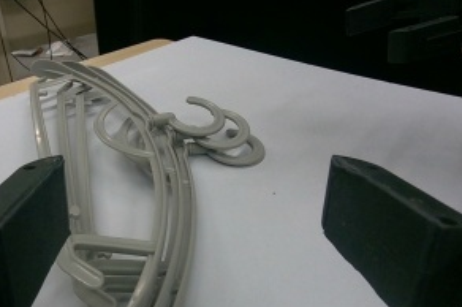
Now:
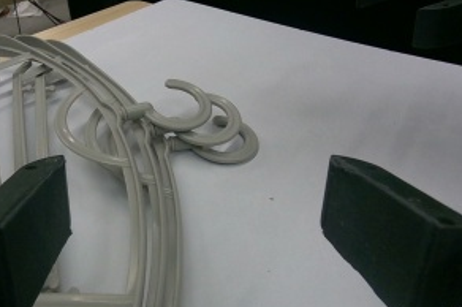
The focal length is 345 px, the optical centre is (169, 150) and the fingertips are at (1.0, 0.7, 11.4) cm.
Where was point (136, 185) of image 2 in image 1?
[161, 174]
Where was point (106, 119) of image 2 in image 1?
[136, 125]
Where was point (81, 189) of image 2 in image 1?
[113, 179]
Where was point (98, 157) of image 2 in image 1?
[131, 151]
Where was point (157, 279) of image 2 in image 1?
[175, 242]
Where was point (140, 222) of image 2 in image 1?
[162, 200]
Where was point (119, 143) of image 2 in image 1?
[147, 142]
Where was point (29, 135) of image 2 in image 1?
[71, 139]
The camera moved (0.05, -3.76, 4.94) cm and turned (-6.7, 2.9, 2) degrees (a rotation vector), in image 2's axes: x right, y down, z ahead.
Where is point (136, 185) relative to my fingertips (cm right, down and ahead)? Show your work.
Match in image 1: (161, 174)
Lens distortion: small
With the camera's turn undone = (161, 174) rotated by (6.7, -2.9, -2) degrees = (144, 134)
Parallax in y = 134 − 185 = -51 px
Pixels from centre = 134 − 150 = -16 px
Depth = (focal length × move down − pixels from centre × move ahead) / parallax = (345 × (-3.76) − (-16) × 4.94) / (-51) = (-1297.2 − (-79.04)) / (-51) = -1218.16 / (-51) = 23.9 cm
Right of the camera = (x − centre x) × depth / focal length = (136 − 169) × 23.9 / 345 = -2.3 cm
Down from the camera = (y − centre y) × depth / focal length = (185 − 150) × 23.9 / 345 = 2.4 cm
Offset = (right, down, depth) − fingertips = (-2.3, 2.4, 23.9) − (1.0, 0.7, 11.4) = (-3.3, 1.7, 12.5) cm
Between the fingers? no
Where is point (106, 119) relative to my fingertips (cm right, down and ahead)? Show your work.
Match in image 1: (136, 125)
Lens distortion: small
With the camera's turn undone = (136, 125) rotated by (6.7, -2.9, -2) degrees = (116, 85)
Parallax in y = 85 − 119 = -34 px
Pixels from centre = 85 − 150 = -65 px
Depth = (focal length × move down − pixels from centre × move ahead) / parallax = (345 × (-3.76) − (-65) × 4.94) / (-34) = (-1297.2 − (-321.1)) / (-34) = -976.1 / (-34) = 28.7 cm
Right of the camera = (x − centre x) × depth / focal length = (106 − 169) × 28.7 / 345 = -5.2 cm
Down from the camera = (y − centre y) × depth / focal length = (119 − 150) × 28.7 / 345 = -2.6 cm
Offset = (right, down, depth) − fingertips = (-5.2, -2.6, 28.7) − (1.0, 0.7, 11.4) = (-6.2, -3.3, 17.3) cm
Between the fingers? no
